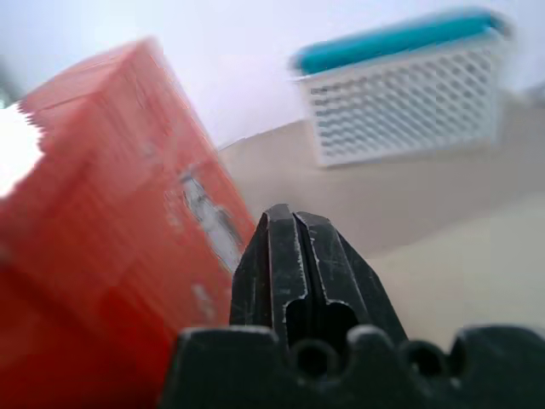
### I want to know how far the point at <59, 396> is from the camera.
3.4 inches.

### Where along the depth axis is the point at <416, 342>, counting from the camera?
It's about 2.4 inches away.

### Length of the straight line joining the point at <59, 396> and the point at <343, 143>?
I'd say 10.3 inches.

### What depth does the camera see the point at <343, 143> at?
Approximately 11.6 inches.

